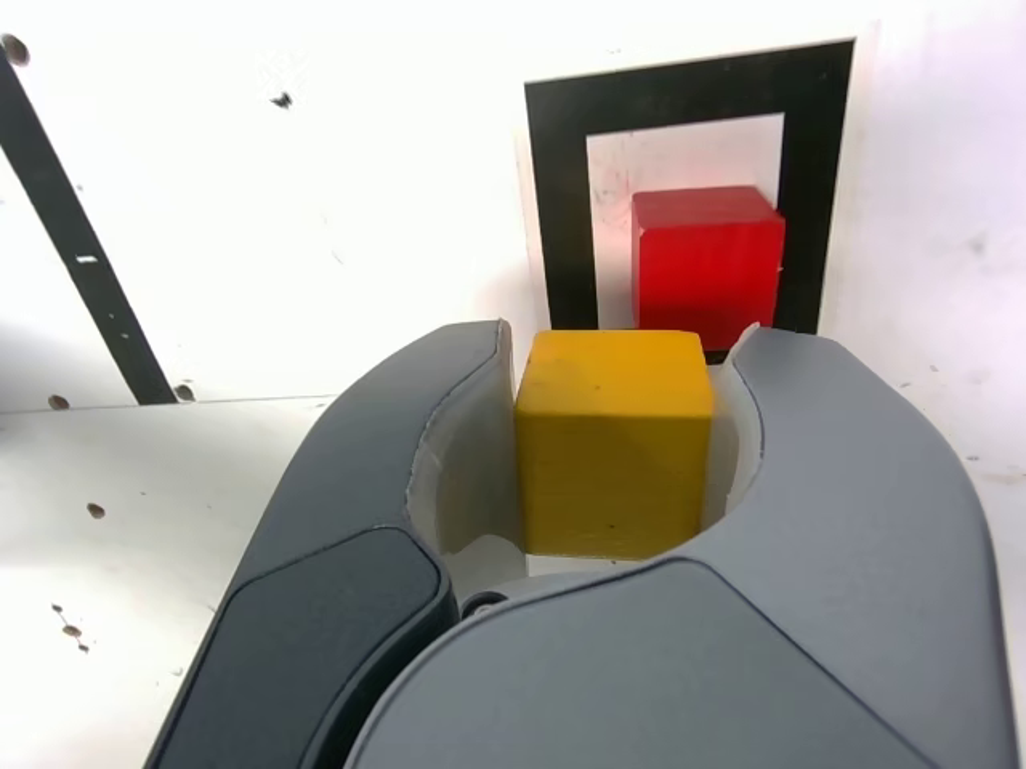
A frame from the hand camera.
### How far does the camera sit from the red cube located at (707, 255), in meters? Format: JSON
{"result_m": 0.180}

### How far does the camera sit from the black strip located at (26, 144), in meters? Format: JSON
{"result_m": 0.222}

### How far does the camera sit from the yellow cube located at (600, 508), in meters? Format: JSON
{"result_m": 0.128}

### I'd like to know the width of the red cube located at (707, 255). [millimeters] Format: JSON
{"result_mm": 42}

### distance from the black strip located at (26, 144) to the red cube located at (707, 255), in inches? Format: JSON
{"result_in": 9.4}

